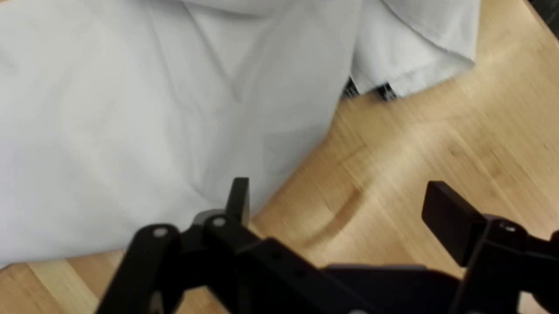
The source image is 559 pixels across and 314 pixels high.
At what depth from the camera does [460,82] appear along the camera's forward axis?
24.0cm

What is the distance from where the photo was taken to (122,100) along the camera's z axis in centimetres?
23.6

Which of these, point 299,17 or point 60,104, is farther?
point 60,104

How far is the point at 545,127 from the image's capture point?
24.0 centimetres

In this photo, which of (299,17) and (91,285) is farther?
(91,285)

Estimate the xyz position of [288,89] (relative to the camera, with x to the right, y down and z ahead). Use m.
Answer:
(0.004, -0.038, 0.179)

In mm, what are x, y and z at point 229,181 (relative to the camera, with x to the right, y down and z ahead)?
(-33, 16, 206)

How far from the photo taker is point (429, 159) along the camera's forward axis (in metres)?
0.244

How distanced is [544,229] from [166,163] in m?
0.288

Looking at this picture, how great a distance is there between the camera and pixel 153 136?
0.769 ft

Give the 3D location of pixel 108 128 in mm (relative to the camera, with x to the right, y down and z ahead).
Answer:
(-122, -21, 228)

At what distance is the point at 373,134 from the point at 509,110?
0.337 ft

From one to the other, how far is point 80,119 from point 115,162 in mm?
41

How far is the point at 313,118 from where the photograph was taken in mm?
188

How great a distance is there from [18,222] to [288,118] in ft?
0.664

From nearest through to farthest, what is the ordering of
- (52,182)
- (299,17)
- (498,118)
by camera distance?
(299,17), (52,182), (498,118)

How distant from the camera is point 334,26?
0.537ft

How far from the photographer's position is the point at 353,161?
0.803ft

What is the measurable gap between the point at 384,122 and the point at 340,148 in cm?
3.8

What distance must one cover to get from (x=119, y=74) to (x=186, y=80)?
0.049 m

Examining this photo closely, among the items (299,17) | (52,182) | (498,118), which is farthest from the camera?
(498,118)

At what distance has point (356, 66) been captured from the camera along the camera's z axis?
23.6 centimetres
